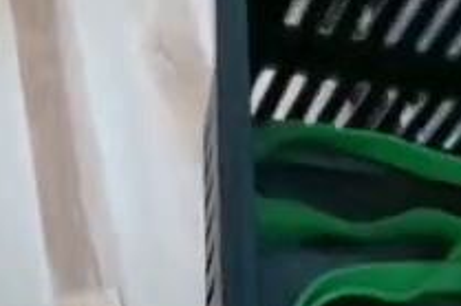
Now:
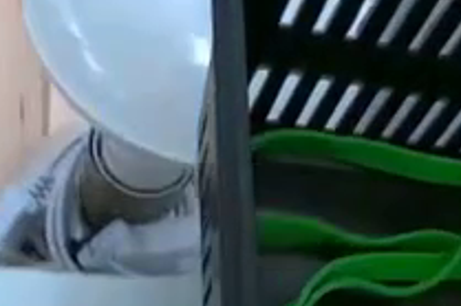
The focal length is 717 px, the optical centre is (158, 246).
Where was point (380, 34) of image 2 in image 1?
moved
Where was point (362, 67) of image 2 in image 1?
moved
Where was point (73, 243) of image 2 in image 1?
out of view
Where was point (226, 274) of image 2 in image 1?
on the gripper
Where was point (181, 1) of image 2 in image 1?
out of view
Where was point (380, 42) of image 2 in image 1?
moved
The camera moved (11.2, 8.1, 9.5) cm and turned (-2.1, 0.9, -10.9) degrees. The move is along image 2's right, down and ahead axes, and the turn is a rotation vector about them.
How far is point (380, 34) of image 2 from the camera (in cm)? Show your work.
Match in image 1: it moved, so can't triangulate
Depth ≈ 15.3 cm
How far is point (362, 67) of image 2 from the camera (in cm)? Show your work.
Match in image 1: it moved, so can't triangulate
Depth ≈ 16.1 cm
